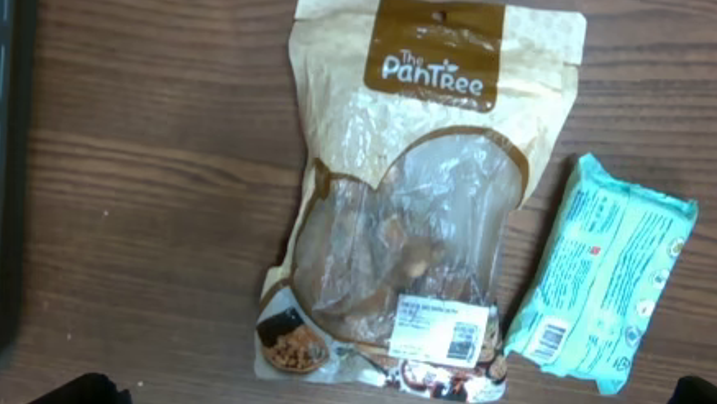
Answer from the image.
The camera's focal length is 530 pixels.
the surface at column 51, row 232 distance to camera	12.6 in
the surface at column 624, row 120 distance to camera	12.2 in
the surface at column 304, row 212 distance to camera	11.5 in
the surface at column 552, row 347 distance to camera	11.7 in
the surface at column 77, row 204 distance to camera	12.5 in
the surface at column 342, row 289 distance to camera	11.3 in
